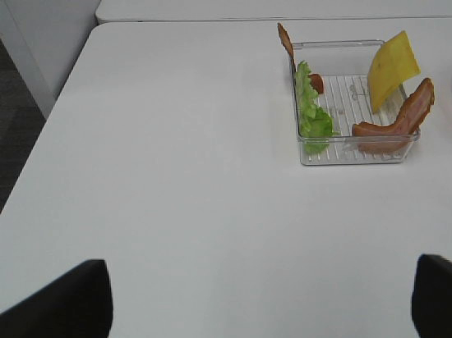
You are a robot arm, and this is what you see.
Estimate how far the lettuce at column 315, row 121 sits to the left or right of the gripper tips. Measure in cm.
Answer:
Right by 6.9 cm.
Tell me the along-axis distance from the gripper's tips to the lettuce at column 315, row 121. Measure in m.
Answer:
~0.368 m.
